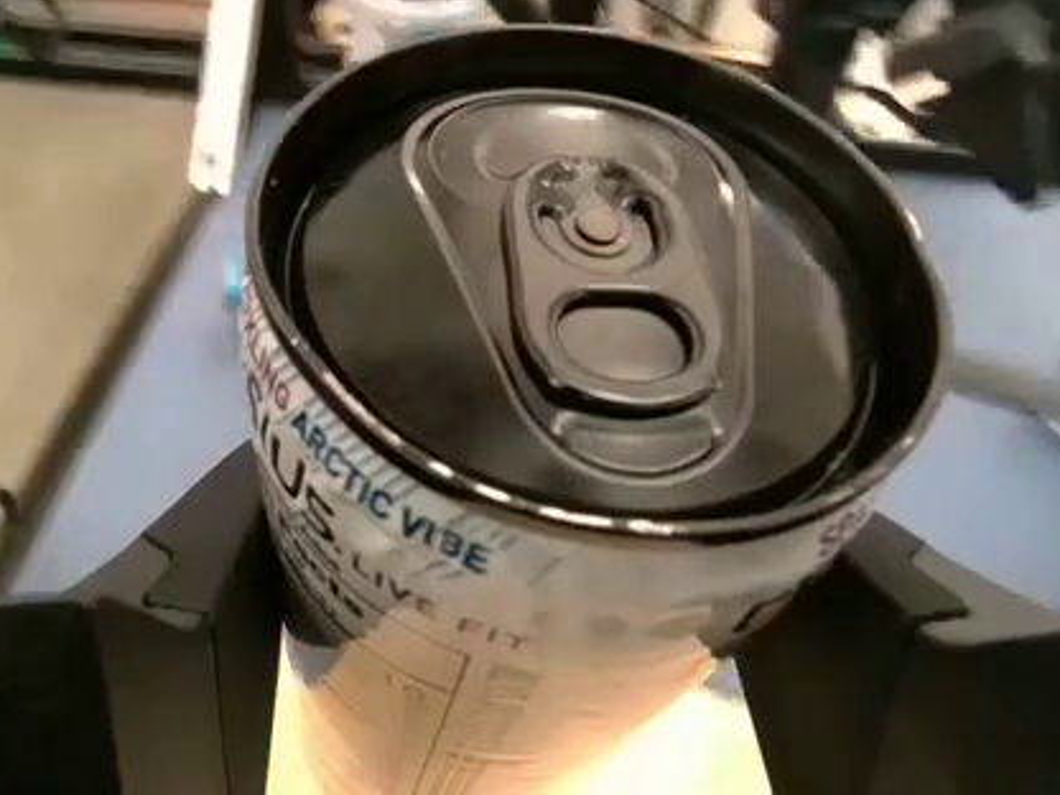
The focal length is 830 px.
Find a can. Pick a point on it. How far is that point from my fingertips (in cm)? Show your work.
Where the fingertips would meet: pixel (515, 477), depth ≈ 10.9 cm
Can: pixel (597, 327), depth ≈ 7.4 cm
Forward = object depth − fingertip depth = 7.4 − 10.9 = -3.5 cm
Right of the fingertips ≈ 0.4 cm
Down from the fingertips ≈ -1.9 cm
Distance = √(forward² + right² + down²) = √((-3.5)² + 0.4² + (-1.9)²) = 4.0 cm
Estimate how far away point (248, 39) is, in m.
0.49
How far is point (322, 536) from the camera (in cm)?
7.1
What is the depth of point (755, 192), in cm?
8.6
